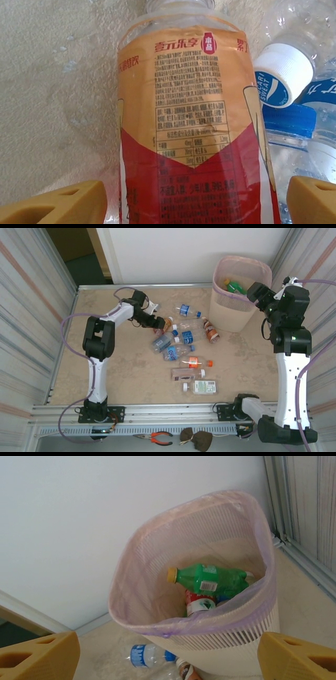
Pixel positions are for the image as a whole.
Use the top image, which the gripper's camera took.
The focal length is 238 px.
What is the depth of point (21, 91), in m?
0.093
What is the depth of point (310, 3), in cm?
13.2
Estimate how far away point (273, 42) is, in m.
0.134
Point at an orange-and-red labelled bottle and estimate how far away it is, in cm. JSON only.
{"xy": [194, 127], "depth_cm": 7.5}
